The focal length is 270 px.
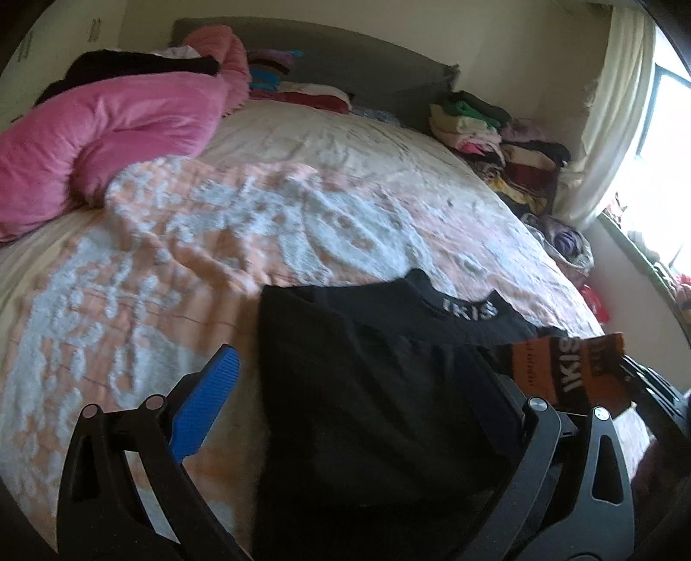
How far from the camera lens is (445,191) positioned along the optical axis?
0.68m

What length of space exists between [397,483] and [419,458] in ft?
0.09

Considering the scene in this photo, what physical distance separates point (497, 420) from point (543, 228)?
169.5cm

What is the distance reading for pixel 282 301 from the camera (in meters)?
0.20

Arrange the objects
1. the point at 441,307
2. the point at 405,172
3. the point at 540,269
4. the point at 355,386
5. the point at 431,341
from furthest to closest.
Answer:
the point at 405,172, the point at 540,269, the point at 441,307, the point at 431,341, the point at 355,386

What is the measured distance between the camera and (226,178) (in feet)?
1.20

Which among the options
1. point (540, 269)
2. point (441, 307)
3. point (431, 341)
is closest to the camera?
point (431, 341)

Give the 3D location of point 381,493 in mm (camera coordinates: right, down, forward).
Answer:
(20, 122, 110)

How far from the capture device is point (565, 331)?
11.18 inches

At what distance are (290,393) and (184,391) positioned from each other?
0.09 metres

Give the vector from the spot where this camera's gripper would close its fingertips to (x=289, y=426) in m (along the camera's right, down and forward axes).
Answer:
(-0.032, 0.054, 0.006)

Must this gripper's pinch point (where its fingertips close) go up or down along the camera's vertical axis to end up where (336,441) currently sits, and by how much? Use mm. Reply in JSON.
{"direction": "down", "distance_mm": 61}

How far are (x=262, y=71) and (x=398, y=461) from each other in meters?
1.73

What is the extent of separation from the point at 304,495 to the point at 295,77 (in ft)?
6.08

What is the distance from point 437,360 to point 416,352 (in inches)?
0.79

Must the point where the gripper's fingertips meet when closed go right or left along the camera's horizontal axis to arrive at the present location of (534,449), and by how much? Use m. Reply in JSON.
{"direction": "right", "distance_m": 0.046}

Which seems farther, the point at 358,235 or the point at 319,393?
the point at 358,235

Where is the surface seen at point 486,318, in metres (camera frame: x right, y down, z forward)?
(0.166, 0.051, 0.279)

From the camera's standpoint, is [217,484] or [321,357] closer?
[217,484]

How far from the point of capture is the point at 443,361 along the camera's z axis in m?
0.21

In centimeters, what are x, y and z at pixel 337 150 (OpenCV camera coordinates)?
(-1.8, -33.9, 67.1)

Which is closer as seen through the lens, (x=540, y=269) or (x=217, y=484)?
(x=217, y=484)

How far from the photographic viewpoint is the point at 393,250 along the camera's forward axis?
351 millimetres

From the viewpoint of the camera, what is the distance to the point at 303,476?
10.9cm

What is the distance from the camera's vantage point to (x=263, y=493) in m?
0.11

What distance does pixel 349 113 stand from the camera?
1.33m

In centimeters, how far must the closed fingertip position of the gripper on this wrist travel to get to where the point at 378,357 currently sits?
7.0
